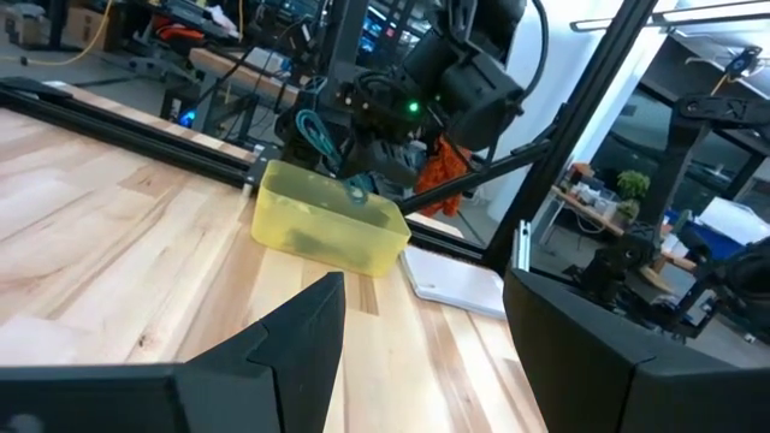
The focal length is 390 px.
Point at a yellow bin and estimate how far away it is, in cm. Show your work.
Location: (311, 224)
Edge pixels: (258, 198), (403, 248)
Apparent size = √((403 - 258)² + (248 - 198)²) = 153 px
Physical size ≈ 17.3 cm
Distance from the camera = focal length × physical size / apparent size = 390 × 17.3 / 153 = 44.1 cm
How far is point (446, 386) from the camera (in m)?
0.351
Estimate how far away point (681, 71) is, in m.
4.742
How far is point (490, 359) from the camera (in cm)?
42.3
